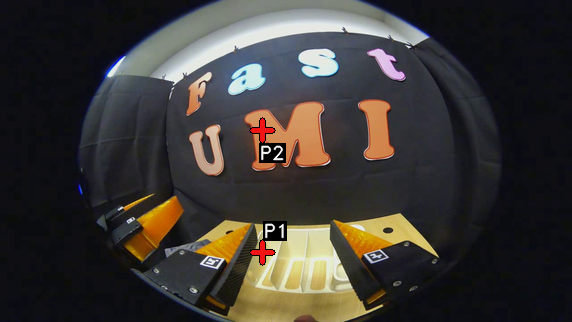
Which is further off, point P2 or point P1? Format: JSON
{"value": "point P2"}
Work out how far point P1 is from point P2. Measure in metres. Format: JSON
{"value_m": 0.56}
